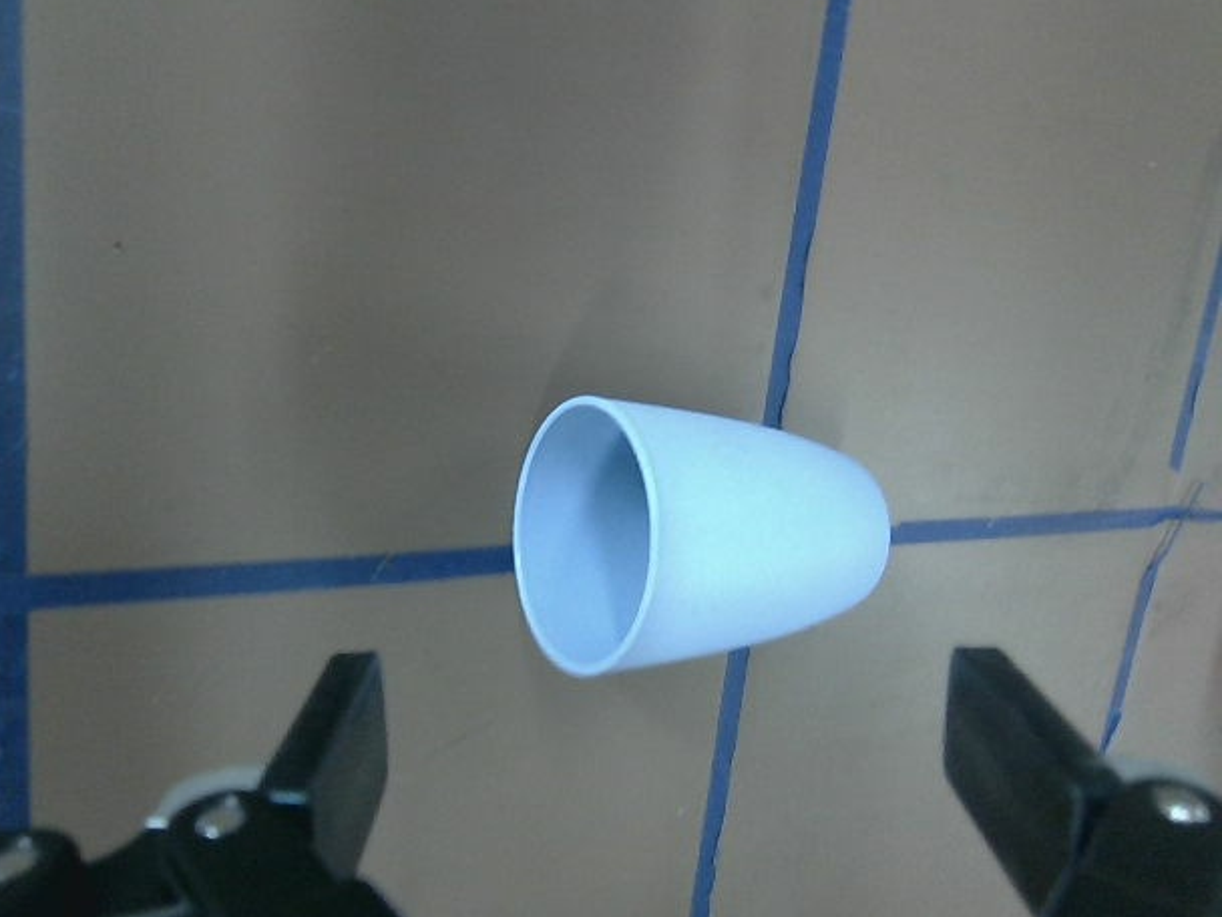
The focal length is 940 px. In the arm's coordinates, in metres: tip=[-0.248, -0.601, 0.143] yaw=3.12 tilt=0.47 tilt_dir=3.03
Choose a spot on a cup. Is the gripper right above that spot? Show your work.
Cup: at (680, 535)
Spot straight below the gripper: (422, 469)
Error right in the image: about 0.045 m
Error up in the image: about -0.004 m
Image right, in the arm's axes = (cos(yaw), sin(yaw)) = (cos(3.12), sin(3.12)) = (-1.000, 0.022)
Image up, in the arm's axes = (-sin(yaw), cos(yaw)) = (-0.022, -1.000)
Move = error right * image right + error up * image up = 0.045 * (-1.000, 0.022) + (-0.004) * (-0.022, -1.000) = (-0.045, 0.005) m
Target = tip + move = (-0.248, -0.601) + (-0.045, 0.005) = (-0.293, -0.596) m
Length of the move = sqrt((-0.045)^2 + 0.005^2) = 0.045 m
Lined up (within 0.02 m)? 0.045 >= 0.02, so no
